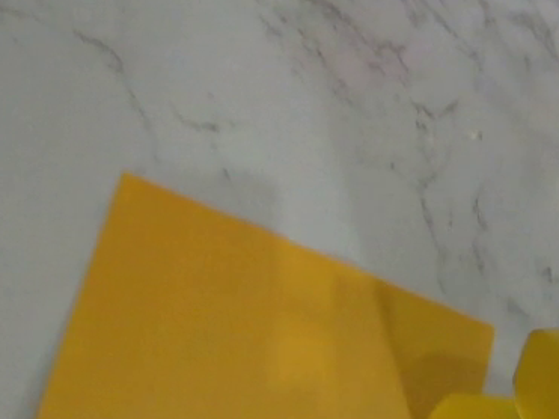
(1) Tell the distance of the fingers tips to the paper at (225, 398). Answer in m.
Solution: 0.111 metres in a straight line.
